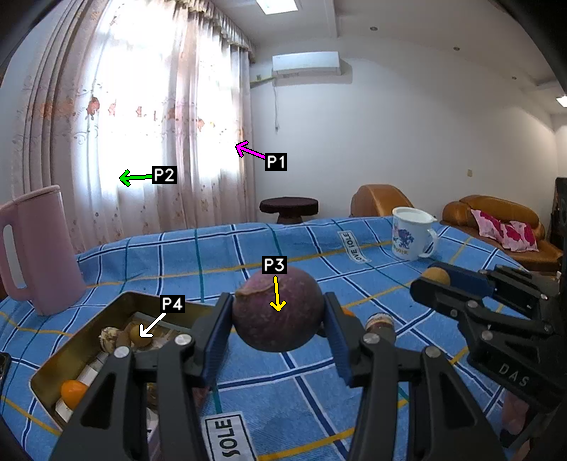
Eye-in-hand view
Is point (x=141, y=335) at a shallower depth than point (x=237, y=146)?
Yes

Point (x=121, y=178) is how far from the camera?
92 cm.

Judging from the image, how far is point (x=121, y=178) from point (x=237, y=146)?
I get 143 cm.

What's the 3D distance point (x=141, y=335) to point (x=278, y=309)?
Approximately 20 cm.

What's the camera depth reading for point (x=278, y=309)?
It's 9 cm away.

